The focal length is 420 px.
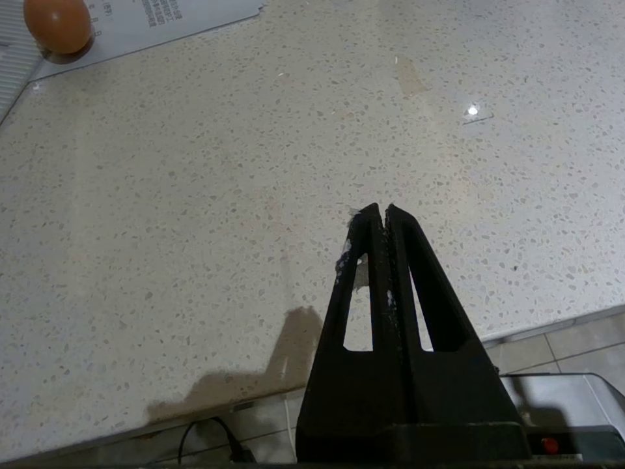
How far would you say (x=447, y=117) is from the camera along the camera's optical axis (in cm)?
31.0

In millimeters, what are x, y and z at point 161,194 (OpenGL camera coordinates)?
(-104, 28, -303)

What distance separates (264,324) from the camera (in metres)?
0.26

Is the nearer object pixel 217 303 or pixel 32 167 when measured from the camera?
pixel 217 303

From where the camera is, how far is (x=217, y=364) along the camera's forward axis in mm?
247

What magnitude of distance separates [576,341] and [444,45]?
1013 mm

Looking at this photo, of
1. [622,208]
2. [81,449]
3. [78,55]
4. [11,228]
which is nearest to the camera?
[81,449]

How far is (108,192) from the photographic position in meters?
0.31

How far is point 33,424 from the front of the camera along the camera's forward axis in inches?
9.51

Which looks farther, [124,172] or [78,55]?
[78,55]

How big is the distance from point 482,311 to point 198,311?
0.17 meters

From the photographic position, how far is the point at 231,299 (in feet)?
0.86

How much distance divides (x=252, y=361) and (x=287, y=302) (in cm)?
4.0

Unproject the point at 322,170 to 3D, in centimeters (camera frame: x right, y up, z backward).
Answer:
(0.8, 4.5, -29.8)

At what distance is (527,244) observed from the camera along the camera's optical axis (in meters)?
0.26

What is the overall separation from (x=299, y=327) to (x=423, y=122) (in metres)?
0.17

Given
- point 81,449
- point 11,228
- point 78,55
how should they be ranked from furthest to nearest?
point 78,55 > point 11,228 > point 81,449

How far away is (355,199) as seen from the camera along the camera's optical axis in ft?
0.94

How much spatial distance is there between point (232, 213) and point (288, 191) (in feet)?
0.13

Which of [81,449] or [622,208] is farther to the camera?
[622,208]

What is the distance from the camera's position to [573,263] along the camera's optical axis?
252mm

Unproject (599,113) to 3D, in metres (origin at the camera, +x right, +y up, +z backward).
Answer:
(0.216, 0.091, -0.300)

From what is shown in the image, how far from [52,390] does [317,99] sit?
0.26m
